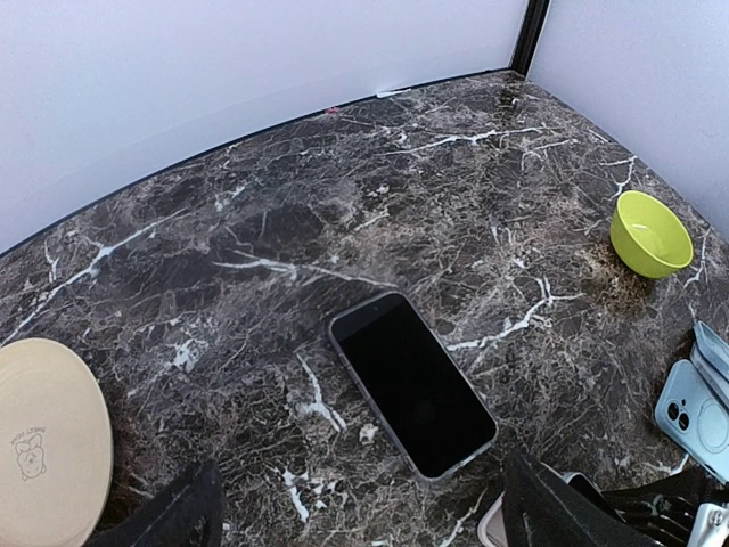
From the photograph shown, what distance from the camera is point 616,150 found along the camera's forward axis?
51.8 cm

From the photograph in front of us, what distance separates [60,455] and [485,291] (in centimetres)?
39.9

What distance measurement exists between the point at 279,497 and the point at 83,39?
1.505 ft

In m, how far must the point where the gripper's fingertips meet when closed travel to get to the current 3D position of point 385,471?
0.184

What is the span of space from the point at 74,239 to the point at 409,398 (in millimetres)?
388

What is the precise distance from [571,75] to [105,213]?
2.689 feet

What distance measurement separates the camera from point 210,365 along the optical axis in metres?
0.294

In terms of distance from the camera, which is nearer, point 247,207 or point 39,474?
point 39,474

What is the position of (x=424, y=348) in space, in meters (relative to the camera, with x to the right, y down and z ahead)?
(0.054, 0.057, 0.301)

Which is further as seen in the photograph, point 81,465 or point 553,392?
point 553,392

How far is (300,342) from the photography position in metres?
0.311

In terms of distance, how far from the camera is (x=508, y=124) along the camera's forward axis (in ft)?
1.715

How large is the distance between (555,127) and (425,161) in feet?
0.876

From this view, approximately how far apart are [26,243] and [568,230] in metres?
0.644

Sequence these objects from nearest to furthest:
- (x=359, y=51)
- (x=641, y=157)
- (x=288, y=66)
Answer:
1. (x=288, y=66)
2. (x=359, y=51)
3. (x=641, y=157)

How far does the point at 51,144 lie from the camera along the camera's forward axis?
335mm

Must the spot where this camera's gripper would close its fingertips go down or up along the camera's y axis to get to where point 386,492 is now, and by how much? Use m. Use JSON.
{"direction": "down", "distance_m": 0.098}

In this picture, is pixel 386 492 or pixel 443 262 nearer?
pixel 386 492

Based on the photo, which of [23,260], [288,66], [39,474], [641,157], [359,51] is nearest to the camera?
[39,474]

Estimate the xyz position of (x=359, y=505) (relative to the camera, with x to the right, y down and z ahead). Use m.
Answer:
(0.003, 0.159, 0.239)

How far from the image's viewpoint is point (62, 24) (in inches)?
10.09

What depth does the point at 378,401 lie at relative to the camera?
27.5 cm

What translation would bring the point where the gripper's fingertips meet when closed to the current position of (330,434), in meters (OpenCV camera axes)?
(-0.020, 0.062, 0.176)

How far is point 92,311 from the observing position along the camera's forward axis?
1.028 feet

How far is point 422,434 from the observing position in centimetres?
26.1

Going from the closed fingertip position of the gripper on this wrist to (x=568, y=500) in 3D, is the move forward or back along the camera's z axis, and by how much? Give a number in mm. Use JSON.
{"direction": "back", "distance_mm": 30}

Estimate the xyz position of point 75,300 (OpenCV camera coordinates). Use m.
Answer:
(-0.276, 0.025, 0.318)
